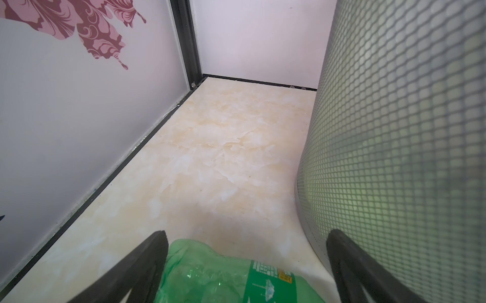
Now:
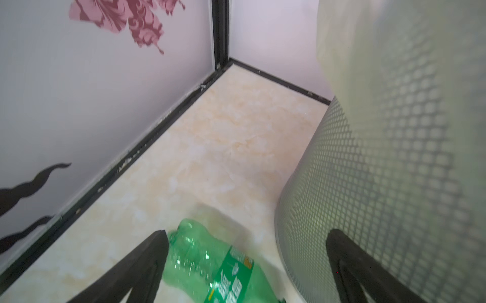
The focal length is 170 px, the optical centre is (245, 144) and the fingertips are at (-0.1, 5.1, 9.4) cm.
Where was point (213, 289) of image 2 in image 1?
out of view
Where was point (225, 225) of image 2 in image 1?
[236, 239]
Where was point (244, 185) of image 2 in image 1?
[248, 185]
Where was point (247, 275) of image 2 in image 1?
[291, 294]
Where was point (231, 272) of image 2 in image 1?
[264, 297]
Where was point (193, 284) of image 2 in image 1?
out of view
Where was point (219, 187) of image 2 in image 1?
[218, 195]
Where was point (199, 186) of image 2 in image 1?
[191, 200]
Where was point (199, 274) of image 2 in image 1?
out of view
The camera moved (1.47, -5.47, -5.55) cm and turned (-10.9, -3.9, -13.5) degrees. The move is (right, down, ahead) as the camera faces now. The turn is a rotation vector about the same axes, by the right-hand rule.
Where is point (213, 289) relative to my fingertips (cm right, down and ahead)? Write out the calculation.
Same point in image 1: out of view, so can't triangulate
Estimated depth: about 16.6 cm
Right of the camera: about -3.2 cm
Down from the camera: about 13.4 cm
From the fingertips = (right, down, depth) - fingertips = (-3.2, 13.4, 16.6) - (-0.1, 5.1, 9.4) = (-3.1, 8.3, 7.2) cm
Would the fingertips close on that exact spot? no
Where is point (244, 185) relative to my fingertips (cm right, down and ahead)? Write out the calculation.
Same point in image 1: (248, 185)
Lens distortion: small
Without the rotation = (248, 185) rotated by (10.9, 3.9, 13.5) degrees = (254, 153)
Parallax in y = 153 - 185 = -32 px
Pixels from centre = 153 - 144 = 9 px
Depth = (focal length * move down - pixels from centre * move ahead) / parallax = (170 * (-5.47) - 9 * (-5.55)) / (-32) = (-929.9 - (-49.95)) / (-32) = -879.95 / (-32) = 27.5 cm
Right of the camera: about -0.3 cm
Down from the camera: about 6.3 cm
From the fingertips = (right, down, depth) - fingertips = (-0.3, 6.3, 27.5) - (-0.1, 5.1, 9.4) = (-0.2, 1.2, 18.1) cm
Would the fingertips close on that exact spot? no
